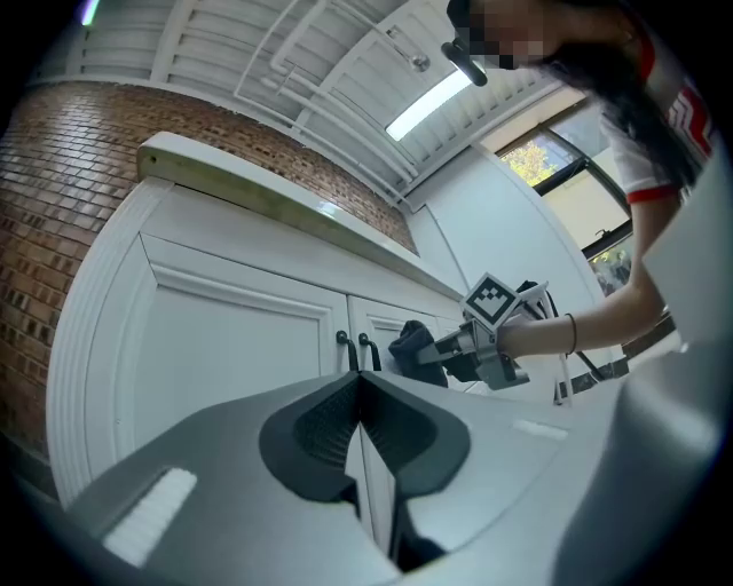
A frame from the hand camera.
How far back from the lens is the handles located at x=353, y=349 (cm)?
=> 21.3 centimetres, roughly.
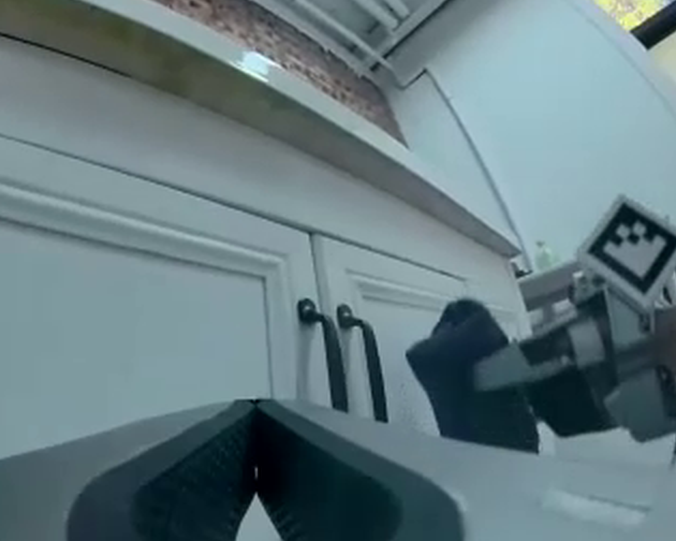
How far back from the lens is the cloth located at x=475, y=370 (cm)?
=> 25.0 centimetres, roughly.
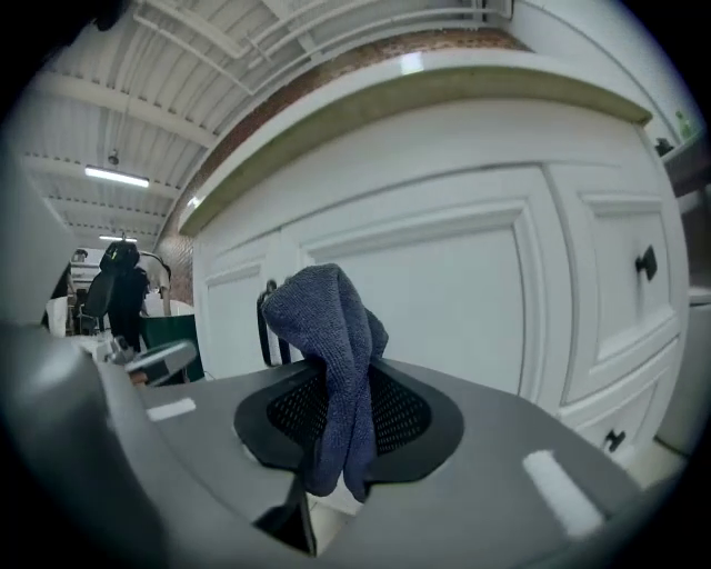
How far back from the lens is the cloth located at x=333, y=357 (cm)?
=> 8.3 centimetres, roughly.
